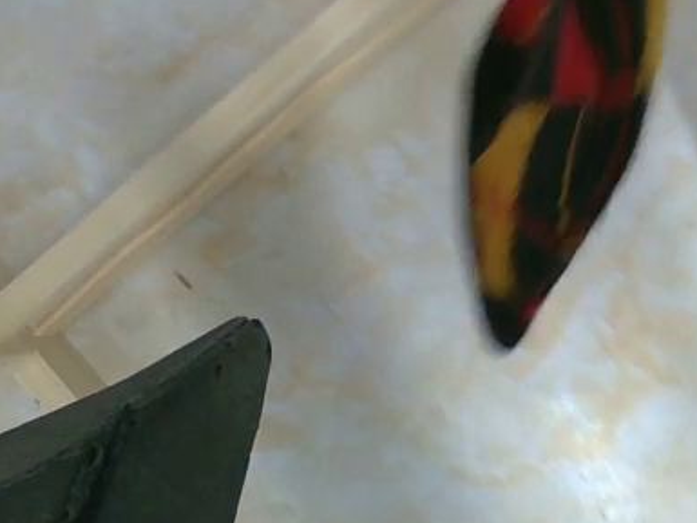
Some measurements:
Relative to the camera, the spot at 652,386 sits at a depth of 28.7 centimeters.
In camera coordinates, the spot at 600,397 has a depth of 29.1 centimeters.
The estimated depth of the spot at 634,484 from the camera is 28.8 centimeters.
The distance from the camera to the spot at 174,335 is 31.8 centimeters.
